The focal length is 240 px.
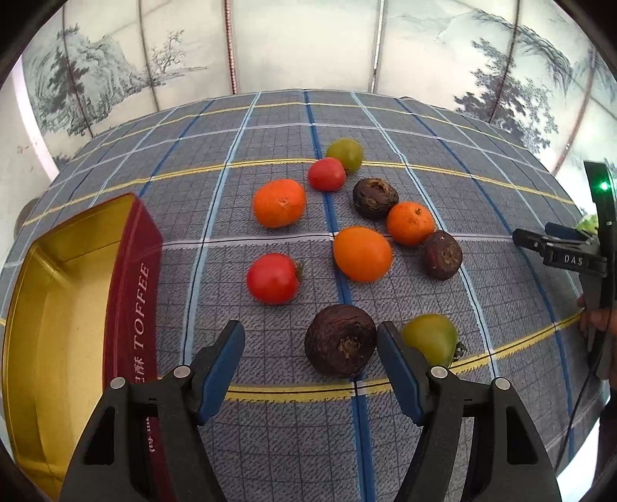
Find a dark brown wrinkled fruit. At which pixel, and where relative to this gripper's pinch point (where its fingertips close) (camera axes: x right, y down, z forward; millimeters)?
(341, 340), offset (15, 2, -26)

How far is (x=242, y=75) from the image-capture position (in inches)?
24.17

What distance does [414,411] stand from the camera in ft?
0.201

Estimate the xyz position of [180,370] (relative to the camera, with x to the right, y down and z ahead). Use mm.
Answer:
(-47, 40, 71)

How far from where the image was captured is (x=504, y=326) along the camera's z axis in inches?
5.35

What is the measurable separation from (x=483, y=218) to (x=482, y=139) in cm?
32.6

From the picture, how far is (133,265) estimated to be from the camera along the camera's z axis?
0.121 m

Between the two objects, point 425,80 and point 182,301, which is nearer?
point 182,301

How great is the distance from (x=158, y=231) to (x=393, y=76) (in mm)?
886

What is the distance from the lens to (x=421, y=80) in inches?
23.47

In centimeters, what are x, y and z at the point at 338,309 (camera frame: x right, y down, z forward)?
(1.4, 2.3, 11.3)

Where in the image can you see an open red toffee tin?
(77,290)

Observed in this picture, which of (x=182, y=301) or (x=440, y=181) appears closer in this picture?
(x=182, y=301)

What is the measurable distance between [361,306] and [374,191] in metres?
0.093

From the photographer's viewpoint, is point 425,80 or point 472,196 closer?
point 472,196

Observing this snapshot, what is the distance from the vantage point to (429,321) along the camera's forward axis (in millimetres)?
111

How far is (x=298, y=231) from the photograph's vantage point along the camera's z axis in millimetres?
184

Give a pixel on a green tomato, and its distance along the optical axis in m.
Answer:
[430, 338], 0.105 m

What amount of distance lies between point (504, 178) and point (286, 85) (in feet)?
2.431

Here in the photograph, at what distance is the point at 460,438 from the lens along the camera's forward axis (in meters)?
0.094
